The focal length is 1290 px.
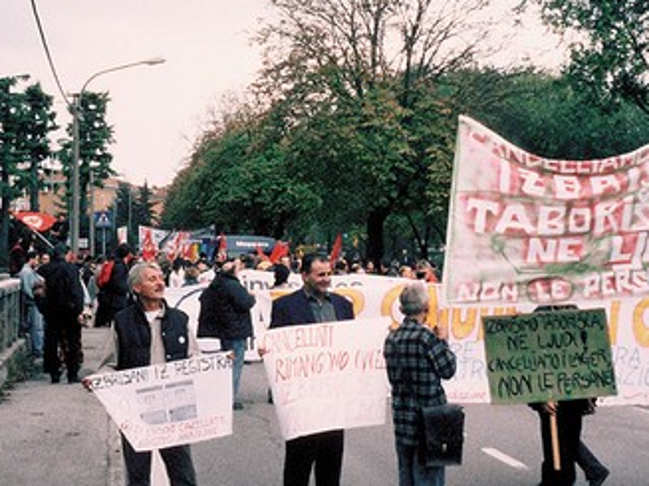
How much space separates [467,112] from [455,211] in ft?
136

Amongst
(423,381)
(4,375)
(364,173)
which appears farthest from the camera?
(364,173)

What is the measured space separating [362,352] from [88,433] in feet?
16.4

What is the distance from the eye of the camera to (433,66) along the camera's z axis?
50131mm

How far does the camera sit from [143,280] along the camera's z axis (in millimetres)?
8490

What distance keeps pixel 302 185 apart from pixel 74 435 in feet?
122

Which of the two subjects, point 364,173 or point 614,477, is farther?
point 364,173

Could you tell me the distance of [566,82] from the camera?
40.4m

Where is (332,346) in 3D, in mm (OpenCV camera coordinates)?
(58, 719, 9102)

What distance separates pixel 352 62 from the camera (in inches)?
1910

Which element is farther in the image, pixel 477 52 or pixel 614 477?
pixel 477 52

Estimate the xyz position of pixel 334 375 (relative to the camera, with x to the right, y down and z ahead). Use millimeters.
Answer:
(71, 919, 9026)

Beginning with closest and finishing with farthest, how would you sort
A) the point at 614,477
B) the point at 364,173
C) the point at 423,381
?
the point at 423,381 < the point at 614,477 < the point at 364,173

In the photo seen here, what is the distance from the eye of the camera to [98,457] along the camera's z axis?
11724mm

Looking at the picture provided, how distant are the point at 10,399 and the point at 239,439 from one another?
3.75 meters

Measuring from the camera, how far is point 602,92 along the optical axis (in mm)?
39931

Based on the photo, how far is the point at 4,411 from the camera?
14.9m

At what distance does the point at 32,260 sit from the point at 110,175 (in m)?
52.7

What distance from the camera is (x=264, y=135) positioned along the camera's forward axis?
157 feet

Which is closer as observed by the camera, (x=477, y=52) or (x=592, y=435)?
(x=592, y=435)

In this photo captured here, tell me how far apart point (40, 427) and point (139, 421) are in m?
5.61

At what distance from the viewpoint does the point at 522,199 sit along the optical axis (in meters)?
8.80

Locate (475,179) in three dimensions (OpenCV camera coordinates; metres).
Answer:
(1.02, -0.43, 8.68)
